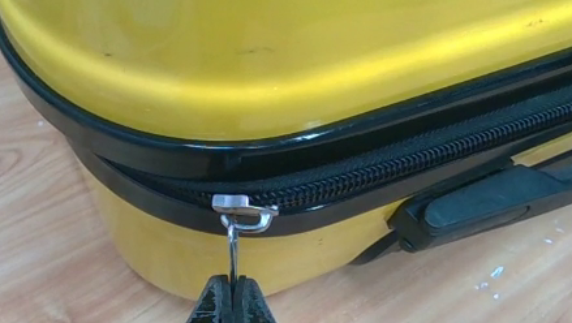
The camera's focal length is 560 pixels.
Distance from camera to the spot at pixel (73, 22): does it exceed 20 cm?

no

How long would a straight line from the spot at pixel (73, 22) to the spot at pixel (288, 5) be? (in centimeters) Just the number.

4.3

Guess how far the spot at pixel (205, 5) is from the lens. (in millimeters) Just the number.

103

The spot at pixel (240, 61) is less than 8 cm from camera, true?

no

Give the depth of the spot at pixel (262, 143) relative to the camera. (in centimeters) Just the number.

12.9

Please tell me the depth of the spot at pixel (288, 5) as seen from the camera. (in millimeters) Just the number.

108

